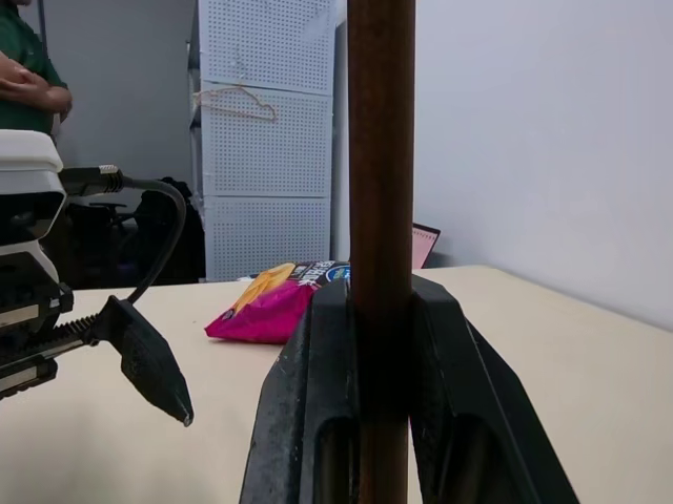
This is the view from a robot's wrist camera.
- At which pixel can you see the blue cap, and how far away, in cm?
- I can't tell, because I don't see any blue cap.
- Where in the image can you see a chips bag?
- column 268, row 303
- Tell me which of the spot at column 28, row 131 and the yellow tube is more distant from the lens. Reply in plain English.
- I can't spot any yellow tube.
